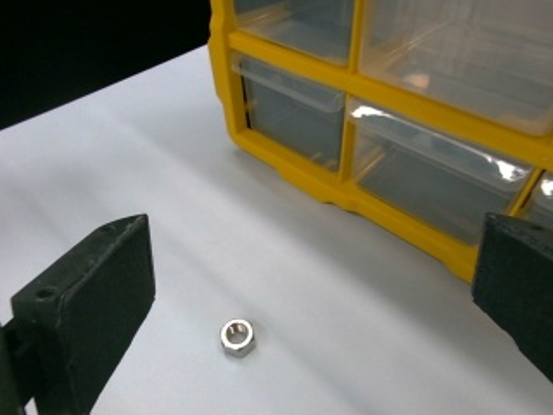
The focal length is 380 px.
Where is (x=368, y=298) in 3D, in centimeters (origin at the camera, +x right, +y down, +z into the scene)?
(6.4, 6.3, 26.1)

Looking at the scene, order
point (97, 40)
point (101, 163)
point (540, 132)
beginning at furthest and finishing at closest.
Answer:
point (97, 40) > point (101, 163) > point (540, 132)

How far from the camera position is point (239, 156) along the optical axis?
383 millimetres

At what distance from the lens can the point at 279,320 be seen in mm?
253

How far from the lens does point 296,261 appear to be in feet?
0.940

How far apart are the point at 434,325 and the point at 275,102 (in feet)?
0.696

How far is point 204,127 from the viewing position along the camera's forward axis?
1.391 feet

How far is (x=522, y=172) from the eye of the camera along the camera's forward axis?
0.634ft

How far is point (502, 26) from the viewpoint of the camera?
171mm

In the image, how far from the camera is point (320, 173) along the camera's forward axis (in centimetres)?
32.1

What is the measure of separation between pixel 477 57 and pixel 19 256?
35.0 centimetres

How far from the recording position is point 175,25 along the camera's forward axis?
4.991 ft

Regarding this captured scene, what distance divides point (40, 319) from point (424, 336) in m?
0.232

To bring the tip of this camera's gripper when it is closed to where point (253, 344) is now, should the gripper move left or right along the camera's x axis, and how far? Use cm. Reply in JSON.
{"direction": "left", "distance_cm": 2.4}

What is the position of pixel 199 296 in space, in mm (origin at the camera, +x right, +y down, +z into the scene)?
(-55, 64, 270)

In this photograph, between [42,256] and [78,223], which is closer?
[42,256]

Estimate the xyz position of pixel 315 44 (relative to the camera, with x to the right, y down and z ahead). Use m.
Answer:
(0.027, -0.112, 0.255)

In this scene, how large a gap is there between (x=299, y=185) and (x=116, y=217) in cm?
16.4

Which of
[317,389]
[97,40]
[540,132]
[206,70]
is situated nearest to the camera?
[540,132]

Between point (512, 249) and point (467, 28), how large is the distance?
0.474 feet

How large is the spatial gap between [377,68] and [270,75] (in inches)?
3.60

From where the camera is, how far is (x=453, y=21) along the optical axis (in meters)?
0.185

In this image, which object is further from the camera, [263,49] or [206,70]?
[206,70]

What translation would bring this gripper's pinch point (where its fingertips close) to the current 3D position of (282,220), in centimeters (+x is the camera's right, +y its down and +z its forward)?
(-0.4, 0.4, 20.5)

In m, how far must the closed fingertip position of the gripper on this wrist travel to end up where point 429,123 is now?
0.143

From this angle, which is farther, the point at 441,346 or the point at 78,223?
the point at 78,223

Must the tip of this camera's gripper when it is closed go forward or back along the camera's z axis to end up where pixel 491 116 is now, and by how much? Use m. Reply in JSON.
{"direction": "forward", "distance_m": 0.083}
